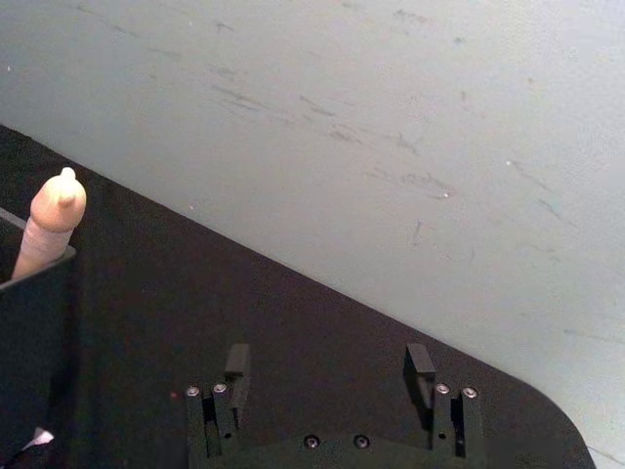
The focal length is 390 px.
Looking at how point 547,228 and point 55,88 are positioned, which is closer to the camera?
point 547,228

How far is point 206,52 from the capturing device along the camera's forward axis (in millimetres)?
403

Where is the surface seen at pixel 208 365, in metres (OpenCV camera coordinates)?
(-0.080, 0.103, 0.301)

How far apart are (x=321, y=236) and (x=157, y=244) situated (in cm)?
17.7

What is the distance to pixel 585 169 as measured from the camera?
340 millimetres

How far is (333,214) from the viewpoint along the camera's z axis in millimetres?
427

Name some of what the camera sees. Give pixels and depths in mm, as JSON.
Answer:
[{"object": "spoon handle", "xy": [50, 219], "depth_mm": 141}]

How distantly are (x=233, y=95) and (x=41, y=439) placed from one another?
33.7 cm

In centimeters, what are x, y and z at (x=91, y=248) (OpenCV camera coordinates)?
(-20.7, 1.3, 36.1)

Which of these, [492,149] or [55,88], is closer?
[492,149]

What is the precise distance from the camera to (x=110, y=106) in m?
0.459

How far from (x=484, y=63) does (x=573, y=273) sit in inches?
8.66

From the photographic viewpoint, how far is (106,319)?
0.306 m

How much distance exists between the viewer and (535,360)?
0.419 meters

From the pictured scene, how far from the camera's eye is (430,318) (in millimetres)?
438

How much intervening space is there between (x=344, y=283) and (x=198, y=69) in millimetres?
288

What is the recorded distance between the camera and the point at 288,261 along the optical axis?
465mm
